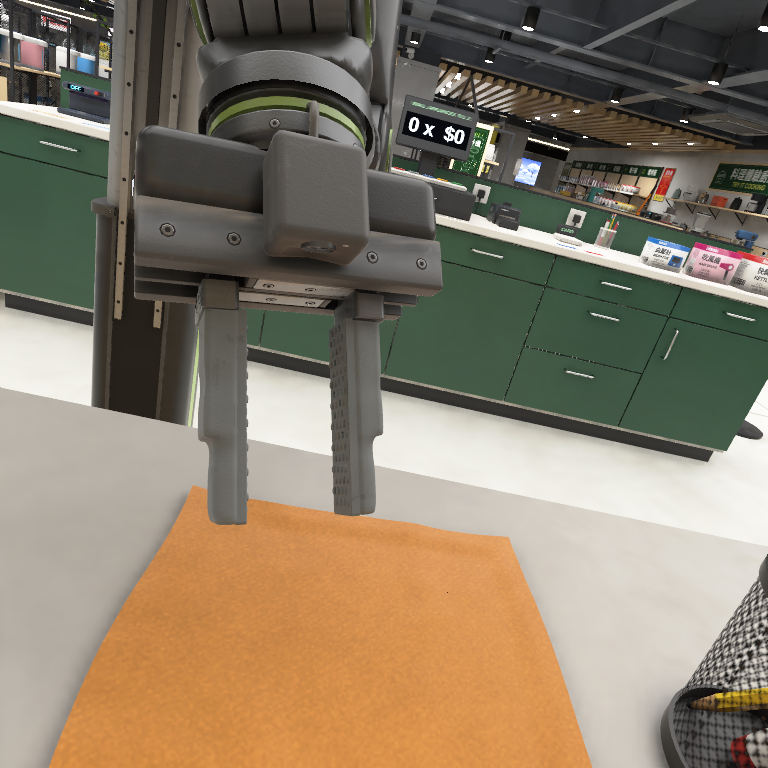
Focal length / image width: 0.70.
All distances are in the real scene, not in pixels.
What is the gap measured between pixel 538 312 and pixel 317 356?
3.409 ft

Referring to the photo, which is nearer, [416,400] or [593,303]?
[593,303]

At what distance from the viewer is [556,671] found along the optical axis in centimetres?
26.0

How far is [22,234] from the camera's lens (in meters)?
2.35

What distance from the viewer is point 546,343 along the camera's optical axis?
2550 mm

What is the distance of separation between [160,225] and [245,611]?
0.17m

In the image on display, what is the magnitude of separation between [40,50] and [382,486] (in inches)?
286.80

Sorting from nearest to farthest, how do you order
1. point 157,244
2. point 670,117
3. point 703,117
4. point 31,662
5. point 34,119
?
point 157,244
point 31,662
point 34,119
point 703,117
point 670,117

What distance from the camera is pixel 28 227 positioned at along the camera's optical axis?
2.34 metres

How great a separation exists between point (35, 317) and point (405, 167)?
190.4cm

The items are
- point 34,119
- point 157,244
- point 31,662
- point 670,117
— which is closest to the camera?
point 157,244

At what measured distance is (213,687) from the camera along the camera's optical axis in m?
0.21

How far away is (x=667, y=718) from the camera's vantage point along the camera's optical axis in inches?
9.69

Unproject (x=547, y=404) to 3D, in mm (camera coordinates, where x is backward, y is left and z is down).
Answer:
(-2677, -800, 100)

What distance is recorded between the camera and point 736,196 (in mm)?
9322

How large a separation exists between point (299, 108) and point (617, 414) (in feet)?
9.12

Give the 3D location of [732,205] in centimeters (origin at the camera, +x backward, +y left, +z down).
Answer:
(-906.0, -577.5, -295.8)

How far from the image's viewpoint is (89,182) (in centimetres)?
226.6

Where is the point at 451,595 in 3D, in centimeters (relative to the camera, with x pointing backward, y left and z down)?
(-29.1, -3.6, 11.2)

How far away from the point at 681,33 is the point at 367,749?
7.79 metres

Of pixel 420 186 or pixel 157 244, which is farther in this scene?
pixel 420 186

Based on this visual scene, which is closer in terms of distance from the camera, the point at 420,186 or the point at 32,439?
the point at 420,186

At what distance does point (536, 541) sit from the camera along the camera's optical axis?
360 mm
